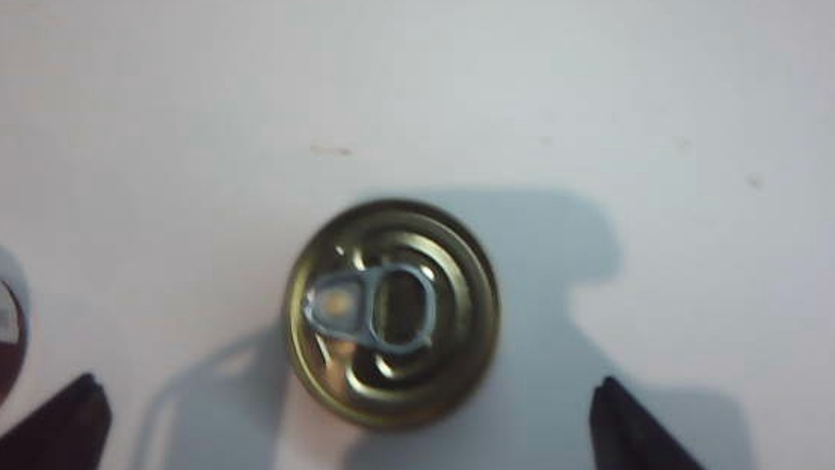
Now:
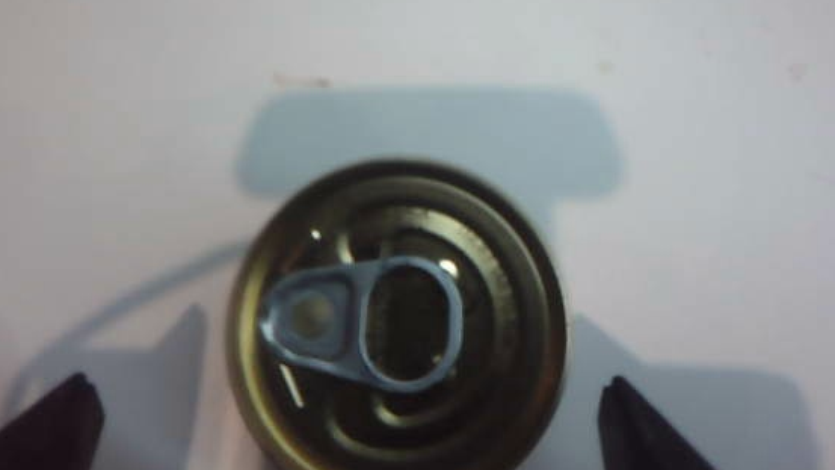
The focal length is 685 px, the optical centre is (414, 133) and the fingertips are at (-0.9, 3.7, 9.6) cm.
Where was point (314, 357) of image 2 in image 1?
[339, 330]
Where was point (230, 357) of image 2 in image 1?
[284, 329]
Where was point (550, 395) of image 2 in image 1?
[490, 355]
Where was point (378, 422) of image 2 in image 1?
[380, 374]
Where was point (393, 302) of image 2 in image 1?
[391, 296]
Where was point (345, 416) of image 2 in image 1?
[358, 370]
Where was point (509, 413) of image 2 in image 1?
[464, 367]
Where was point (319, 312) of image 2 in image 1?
[342, 301]
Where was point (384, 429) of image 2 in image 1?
[383, 379]
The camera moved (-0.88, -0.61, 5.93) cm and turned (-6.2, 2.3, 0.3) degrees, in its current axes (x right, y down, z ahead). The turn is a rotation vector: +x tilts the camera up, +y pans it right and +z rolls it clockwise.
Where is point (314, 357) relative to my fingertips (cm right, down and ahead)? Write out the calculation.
In image 1: (339, 330)
Lens distortion: small
Corrected for the turn = (339, 330) rotated by (6.2, -2.3, -0.3) degrees = (314, 253)
Parallax in y = 253 - 357 = -104 px
Pixels from centre = 253 - 133 = 120 px
Depth = (focal length · move down - pixels from centre · move ahead) / parallax = (685 · (-0.61) - 120 · 5.93) / (-104) = (-417.85 - 711.6) / (-104) = -1129.45 / (-104) = 10.9 cm
Right of the camera = (x - centre x) · depth / focal length = (314 - 414) · 10.9 / 685 = -1.6 cm
Down from the camera = (y - centre y) · depth / focal length = (357 - 133) · 10.9 / 685 = 3.6 cm
Offset = (right, down, depth) - fingertips = (-1.6, 3.6, 10.9) - (-0.9, 3.7, 9.6) = (-0.7, -0.1, 1.3) cm
Between the fingers? maybe
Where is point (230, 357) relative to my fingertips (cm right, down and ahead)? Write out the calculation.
In image 1: (284, 329)
Lens distortion: small
Corrected for the turn = (284, 329) rotated by (6.2, -2.3, -0.3) degrees = (260, 253)
Parallax in y = 253 - 357 = -104 px
Pixels from centre = 253 - 133 = 120 px
Depth = (focal length · move down - pixels from centre · move ahead) / parallax = (685 · (-0.61) - 120 · 5.93) / (-104) = (-417.85 - 711.6) / (-104) = -1129.45 / (-104) = 10.9 cm
Right of the camera = (x - centre x) · depth / focal length = (230 - 414) · 10.9 / 685 = -2.9 cm
Down from the camera = (y - centre y) · depth / focal length = (357 - 133) · 10.9 / 685 = 3.6 cm
Offset = (right, down, depth) - fingertips = (-2.9, 3.6, 10.9) - (-0.9, 3.7, 9.6) = (-2.0, -0.1, 1.3) cm
Between the fingers? maybe
